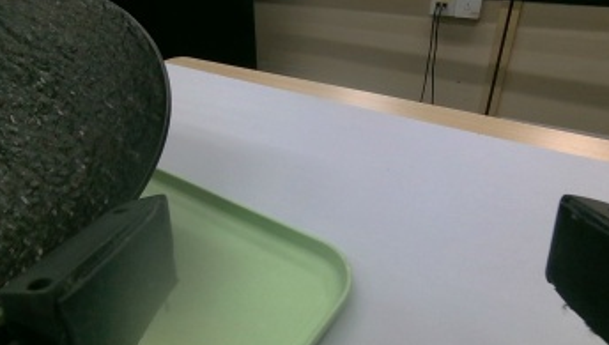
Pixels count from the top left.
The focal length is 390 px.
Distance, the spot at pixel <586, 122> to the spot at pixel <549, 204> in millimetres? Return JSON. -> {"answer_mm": 1313}
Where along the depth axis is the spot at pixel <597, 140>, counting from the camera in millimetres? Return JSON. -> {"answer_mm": 419}
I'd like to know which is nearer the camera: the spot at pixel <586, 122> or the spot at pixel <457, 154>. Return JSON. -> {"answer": "spot at pixel <457, 154>"}
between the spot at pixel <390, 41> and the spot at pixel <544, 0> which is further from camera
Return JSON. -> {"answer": "spot at pixel <390, 41>"}
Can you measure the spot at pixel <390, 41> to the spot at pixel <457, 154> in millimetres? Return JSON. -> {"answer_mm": 1310}
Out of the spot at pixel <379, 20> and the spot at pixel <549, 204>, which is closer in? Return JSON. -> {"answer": "spot at pixel <549, 204>"}
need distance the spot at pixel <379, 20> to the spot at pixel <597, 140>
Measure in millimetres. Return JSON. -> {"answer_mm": 1253}
